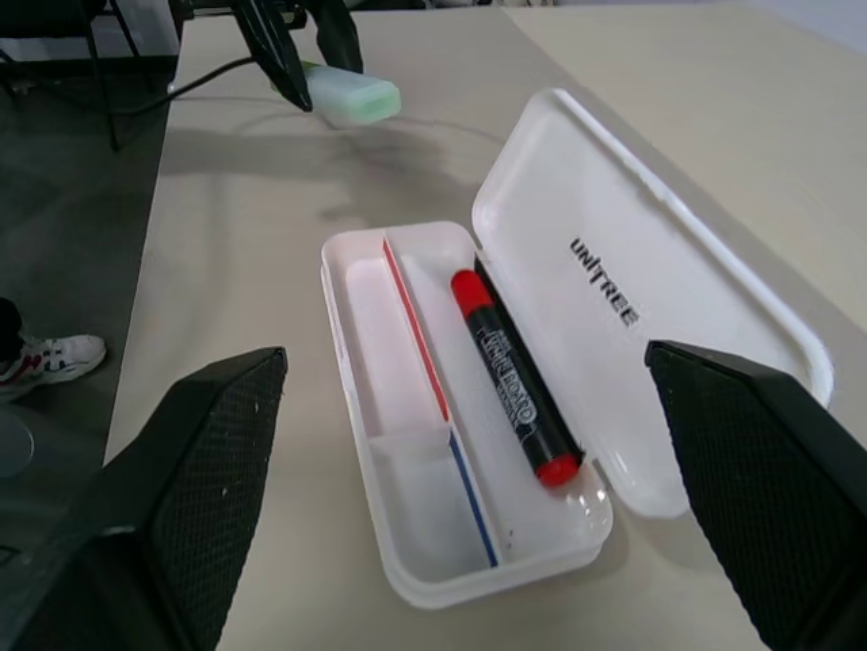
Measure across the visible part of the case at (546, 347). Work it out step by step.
True size: about 15.5 cm
Edge pixels: (363, 476), (710, 232)
Size in the image = sqrt((710 - 363)^2 + (476 - 232)^2) = 424 px
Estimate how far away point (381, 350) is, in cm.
26.6
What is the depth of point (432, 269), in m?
0.309
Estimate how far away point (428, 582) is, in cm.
18.8
